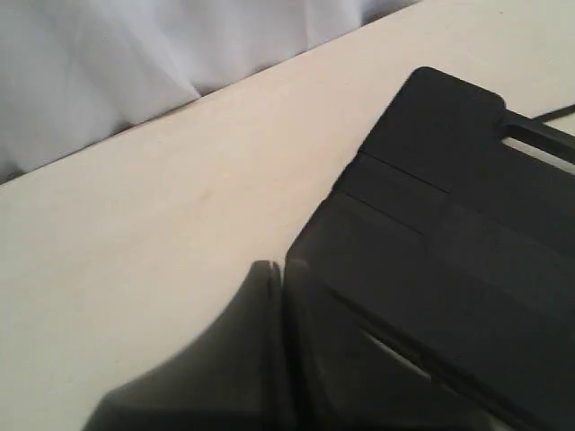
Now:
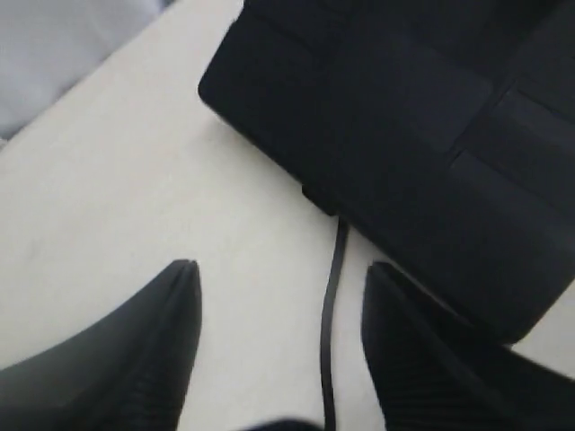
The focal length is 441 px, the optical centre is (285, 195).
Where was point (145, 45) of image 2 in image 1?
[337, 51]
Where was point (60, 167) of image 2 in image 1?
[241, 135]
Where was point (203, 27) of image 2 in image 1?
[395, 50]
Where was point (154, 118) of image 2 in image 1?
[330, 119]
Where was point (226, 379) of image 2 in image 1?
hidden
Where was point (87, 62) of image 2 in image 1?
[283, 50]
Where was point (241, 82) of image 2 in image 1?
[435, 123]
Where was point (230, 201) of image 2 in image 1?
hidden
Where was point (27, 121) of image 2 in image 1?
[221, 86]
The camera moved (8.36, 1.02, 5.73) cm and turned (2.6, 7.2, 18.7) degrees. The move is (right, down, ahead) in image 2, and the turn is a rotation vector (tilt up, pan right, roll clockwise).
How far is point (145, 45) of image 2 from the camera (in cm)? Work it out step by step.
Match in image 1: (337, 51)
Lens distortion: small
With the camera's turn undone = (337, 51) rotated by (-2.6, -7.2, -18.7) degrees = (237, 73)
Shift in x = 237 − 145 = 92 px
Pixels from centre = 237 − 285 = -48 px
Depth = (focal length × move right − pixels from centre × move ahead) / shift = (441 × 8.36 − (-48) × 5.73) / 92 = (3686.76 − (-275.04)) / 92 = 3961.8 / 92 = 43.1 cm
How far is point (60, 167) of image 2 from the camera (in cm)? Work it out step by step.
Match in image 1: (241, 135)
Lens distortion: small
With the camera's turn undone = (241, 135) rotated by (-2.6, -7.2, -18.7) degrees = (171, 180)
Shift in x = 171 − 60 = 111 px
Pixels from centre = 171 − 285 = -114 px
Depth = (focal length × move right − pixels from centre × move ahead) / shift = (441 × 8.36 − (-114) × 5.73) / 111 = (3686.76 − (-653.22)) / 111 = 4339.98 / 111 = 39.1 cm
